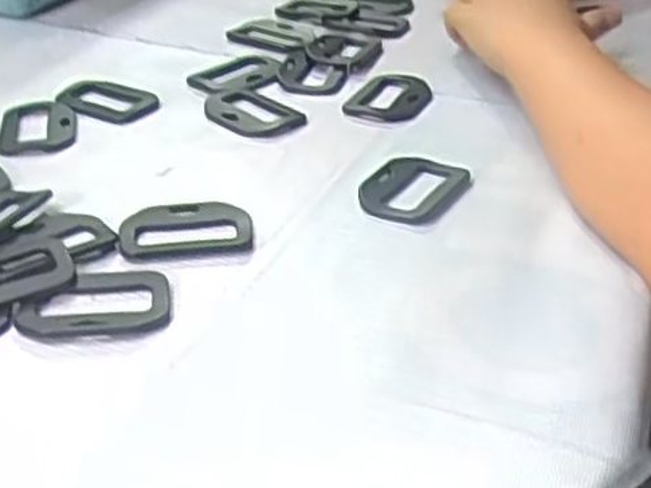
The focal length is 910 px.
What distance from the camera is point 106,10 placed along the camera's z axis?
689mm

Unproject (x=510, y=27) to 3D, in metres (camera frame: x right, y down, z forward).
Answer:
(0.100, -0.117, 0.497)

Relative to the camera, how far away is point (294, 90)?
0.552 metres

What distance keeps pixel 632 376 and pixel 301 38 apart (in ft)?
1.221

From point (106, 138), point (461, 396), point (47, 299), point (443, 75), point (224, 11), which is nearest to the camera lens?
point (461, 396)

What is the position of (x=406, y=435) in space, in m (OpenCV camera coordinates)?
(0.029, 0.069, 0.328)

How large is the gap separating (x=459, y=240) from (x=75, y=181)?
0.198m

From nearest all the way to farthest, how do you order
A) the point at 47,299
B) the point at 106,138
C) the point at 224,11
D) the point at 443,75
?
1. the point at 47,299
2. the point at 106,138
3. the point at 443,75
4. the point at 224,11

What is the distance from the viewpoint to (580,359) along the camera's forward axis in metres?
0.348

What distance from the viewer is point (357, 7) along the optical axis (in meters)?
0.688

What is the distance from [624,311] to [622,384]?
0.146 feet

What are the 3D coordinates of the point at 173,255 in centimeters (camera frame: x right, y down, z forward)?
(-6.8, 0.5, 40.3)

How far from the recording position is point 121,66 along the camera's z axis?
0.593 metres

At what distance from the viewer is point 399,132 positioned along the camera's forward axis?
1.698ft

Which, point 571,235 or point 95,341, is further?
point 571,235

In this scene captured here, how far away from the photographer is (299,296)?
381 mm

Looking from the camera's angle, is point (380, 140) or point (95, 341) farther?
point (380, 140)

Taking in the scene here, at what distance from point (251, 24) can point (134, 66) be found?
100mm

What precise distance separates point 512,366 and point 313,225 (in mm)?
127

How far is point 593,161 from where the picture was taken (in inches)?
16.13

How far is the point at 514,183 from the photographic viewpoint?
460 mm

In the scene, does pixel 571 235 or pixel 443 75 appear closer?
pixel 571 235
